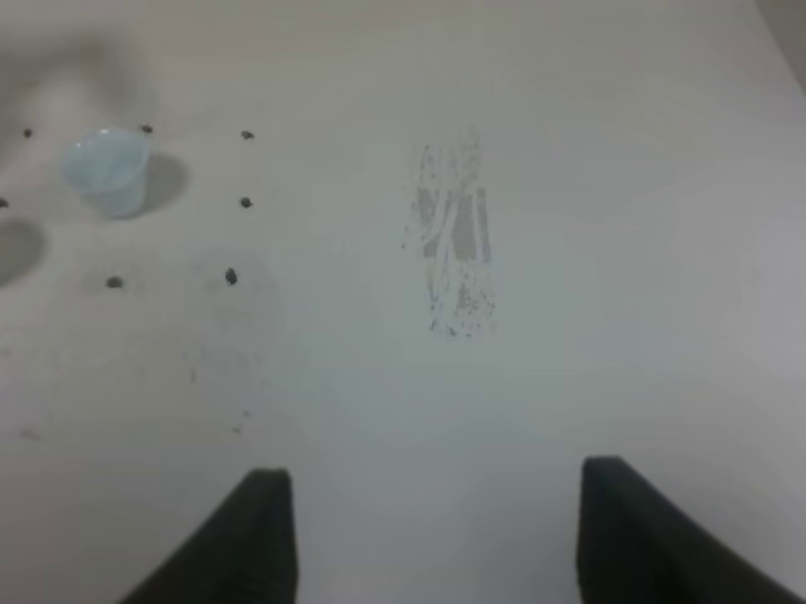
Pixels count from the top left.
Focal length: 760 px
How distant is the outer teacup from the gripper fingertips, in centimeters? Leave out the unit. 44.3
